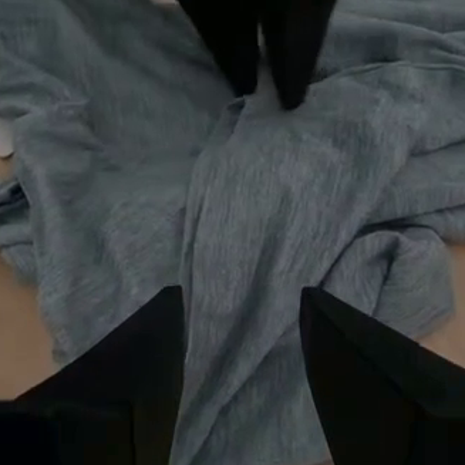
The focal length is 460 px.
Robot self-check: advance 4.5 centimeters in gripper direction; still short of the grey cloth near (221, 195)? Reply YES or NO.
YES
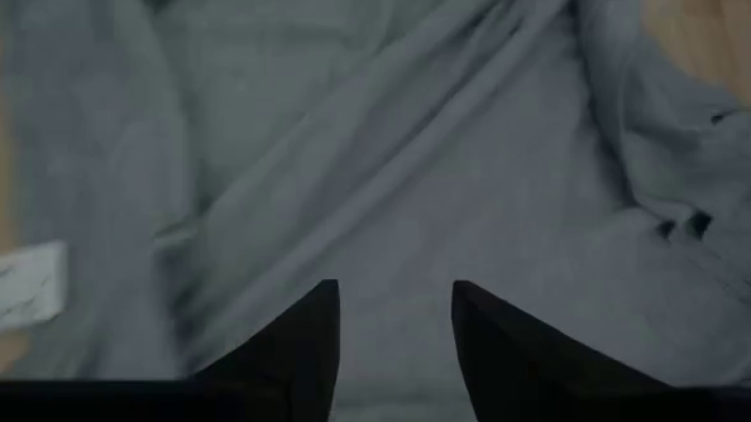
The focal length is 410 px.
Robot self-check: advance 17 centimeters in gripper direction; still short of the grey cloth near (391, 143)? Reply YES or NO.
NO
